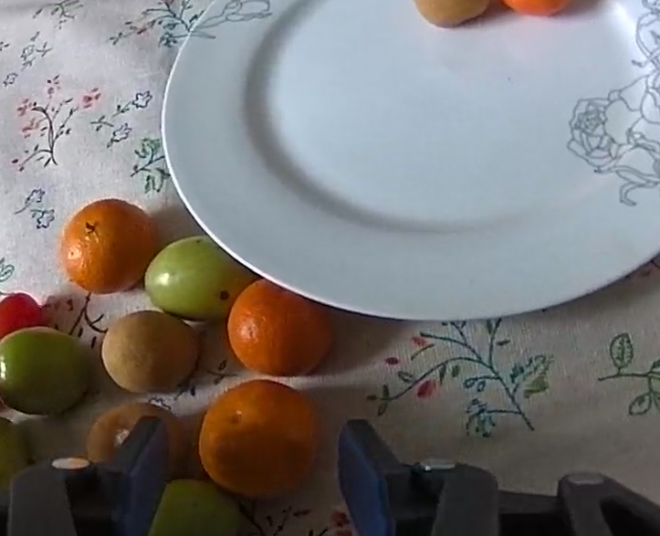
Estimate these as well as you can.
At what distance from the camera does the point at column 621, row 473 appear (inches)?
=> 6.4
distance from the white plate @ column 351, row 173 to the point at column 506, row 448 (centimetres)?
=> 10.0
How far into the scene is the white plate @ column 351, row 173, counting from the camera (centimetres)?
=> 22.0
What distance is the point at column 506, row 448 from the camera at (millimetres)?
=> 174
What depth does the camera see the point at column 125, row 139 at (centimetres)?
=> 26.7
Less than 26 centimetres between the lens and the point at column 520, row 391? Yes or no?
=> yes
